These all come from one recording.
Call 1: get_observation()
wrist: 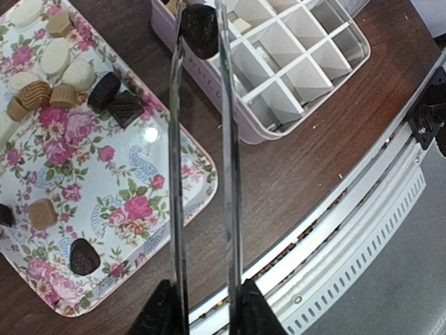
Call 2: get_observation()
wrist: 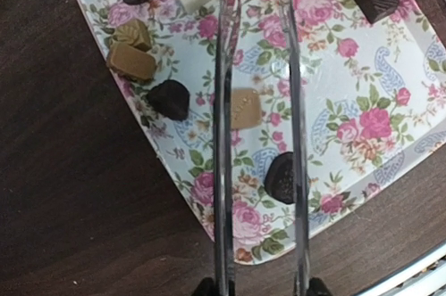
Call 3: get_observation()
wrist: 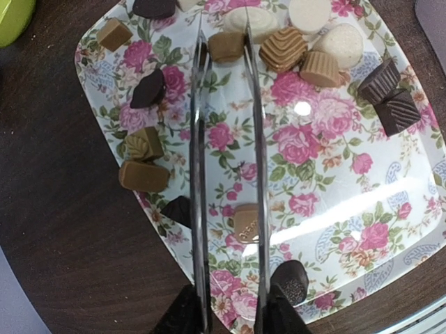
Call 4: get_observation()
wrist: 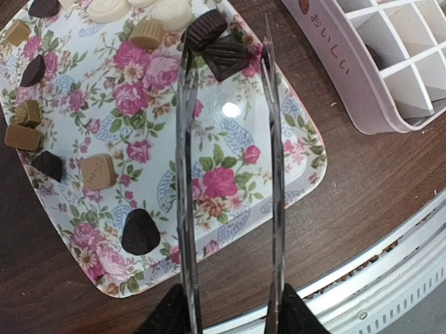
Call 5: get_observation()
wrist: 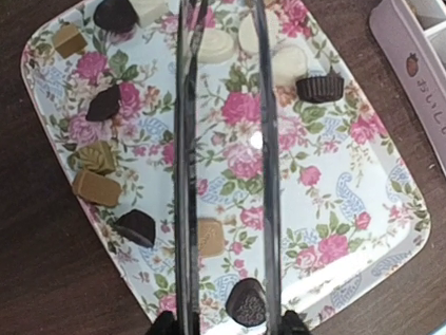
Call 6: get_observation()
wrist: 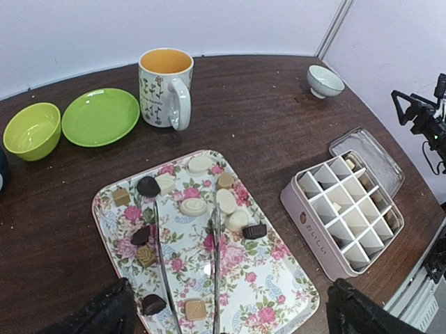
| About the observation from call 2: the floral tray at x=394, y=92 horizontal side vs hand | Right. |
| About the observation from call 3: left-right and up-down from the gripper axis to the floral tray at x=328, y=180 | Right 6 centimetres, up 2 centimetres. |
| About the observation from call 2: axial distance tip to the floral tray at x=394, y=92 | 14 centimetres. |
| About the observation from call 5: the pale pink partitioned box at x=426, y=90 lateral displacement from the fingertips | Right 15 centimetres. |
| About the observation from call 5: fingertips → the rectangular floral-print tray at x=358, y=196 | 19 centimetres. |
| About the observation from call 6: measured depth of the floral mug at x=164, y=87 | 33 centimetres. |
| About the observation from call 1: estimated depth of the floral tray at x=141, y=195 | 23 centimetres. |
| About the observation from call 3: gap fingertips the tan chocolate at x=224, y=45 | 14 centimetres. |
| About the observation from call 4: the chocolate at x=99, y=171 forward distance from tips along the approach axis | 8 centimetres. |
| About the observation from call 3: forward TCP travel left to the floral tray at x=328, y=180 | 7 centimetres. |
